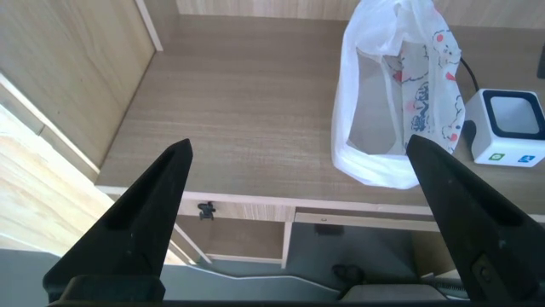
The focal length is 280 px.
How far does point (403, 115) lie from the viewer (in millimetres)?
484

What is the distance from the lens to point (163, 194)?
0.097m

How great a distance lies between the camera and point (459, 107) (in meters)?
0.383

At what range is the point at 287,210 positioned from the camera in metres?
0.488

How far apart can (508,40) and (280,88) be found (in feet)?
1.742

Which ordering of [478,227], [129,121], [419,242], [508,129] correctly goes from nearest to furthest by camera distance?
[478,227], [508,129], [129,121], [419,242]

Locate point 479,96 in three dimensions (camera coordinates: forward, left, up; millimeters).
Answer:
(436, -330, 99)

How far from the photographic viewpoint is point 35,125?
33.3 centimetres

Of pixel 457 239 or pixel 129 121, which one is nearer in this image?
pixel 457 239

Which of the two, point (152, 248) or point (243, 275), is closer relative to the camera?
point (152, 248)

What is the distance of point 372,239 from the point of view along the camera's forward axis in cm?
106.7

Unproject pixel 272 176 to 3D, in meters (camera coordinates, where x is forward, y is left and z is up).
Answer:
(0.429, -0.005, -0.026)

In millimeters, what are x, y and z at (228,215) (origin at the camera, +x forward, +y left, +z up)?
(528, 74, -103)

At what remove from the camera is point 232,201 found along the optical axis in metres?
0.430

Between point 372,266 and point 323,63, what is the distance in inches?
30.47

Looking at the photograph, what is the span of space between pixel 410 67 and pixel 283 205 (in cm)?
34.8

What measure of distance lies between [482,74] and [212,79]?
1.755 feet

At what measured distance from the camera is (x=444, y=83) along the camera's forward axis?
1.344 ft

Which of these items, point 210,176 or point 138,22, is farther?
point 138,22

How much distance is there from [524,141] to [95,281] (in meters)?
0.531

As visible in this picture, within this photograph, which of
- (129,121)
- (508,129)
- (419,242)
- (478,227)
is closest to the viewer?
(478,227)

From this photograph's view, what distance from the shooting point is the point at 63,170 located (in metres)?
0.411

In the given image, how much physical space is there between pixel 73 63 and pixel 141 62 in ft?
0.578
